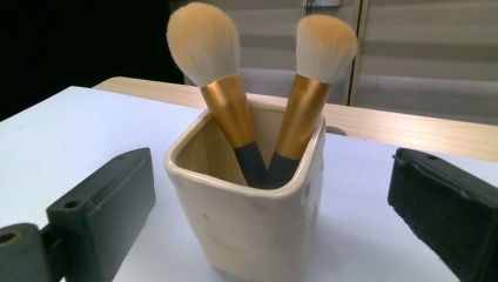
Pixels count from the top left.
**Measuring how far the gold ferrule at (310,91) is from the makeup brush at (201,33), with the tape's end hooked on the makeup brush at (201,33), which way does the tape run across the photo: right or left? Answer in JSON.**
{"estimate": "right"}

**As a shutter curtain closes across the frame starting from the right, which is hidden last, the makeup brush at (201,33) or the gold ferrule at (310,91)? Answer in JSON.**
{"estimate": "the makeup brush"}

